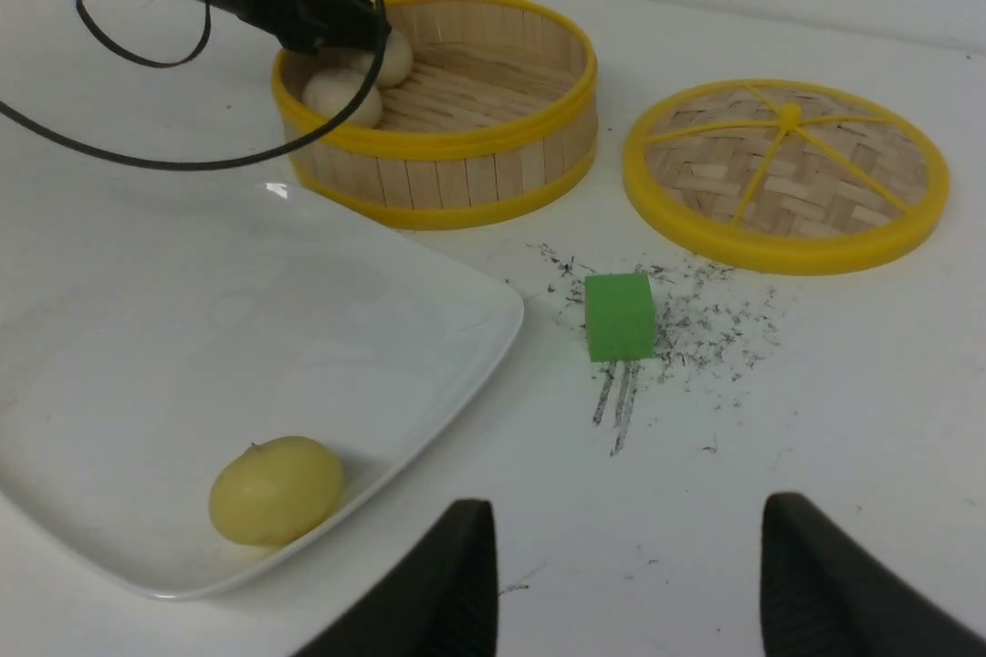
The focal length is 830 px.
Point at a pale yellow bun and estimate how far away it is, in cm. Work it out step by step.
Position in the image: (277, 490)
Opposite edges: (243, 454), (309, 532)
Size in pixels = sqrt((309 - 243)^2 + (532 - 454)^2) = 102 px
Actual size: about 4.2 cm
Distance from the camera = focal length * actual size / size in pixels = 830 * 4.2 / 102 = 34.2 cm
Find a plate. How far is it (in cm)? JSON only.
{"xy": [430, 301], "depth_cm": 47.8}
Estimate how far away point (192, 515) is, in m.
0.374
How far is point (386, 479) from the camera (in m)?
0.375
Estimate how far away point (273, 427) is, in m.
0.410
